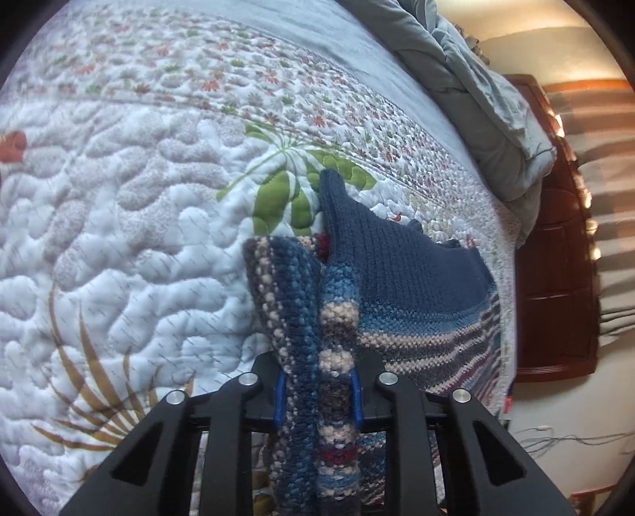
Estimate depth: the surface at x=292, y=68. 0.181 metres.
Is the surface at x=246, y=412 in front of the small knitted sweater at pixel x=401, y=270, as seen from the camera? Yes.
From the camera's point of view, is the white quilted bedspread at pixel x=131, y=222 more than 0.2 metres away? No.
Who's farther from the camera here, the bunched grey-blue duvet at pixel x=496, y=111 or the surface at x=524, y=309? The surface at x=524, y=309.
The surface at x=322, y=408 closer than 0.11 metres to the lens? Yes.
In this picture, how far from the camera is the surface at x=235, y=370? 0.111 metres.
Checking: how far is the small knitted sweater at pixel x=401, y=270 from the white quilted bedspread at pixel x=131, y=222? 0.171 metres.
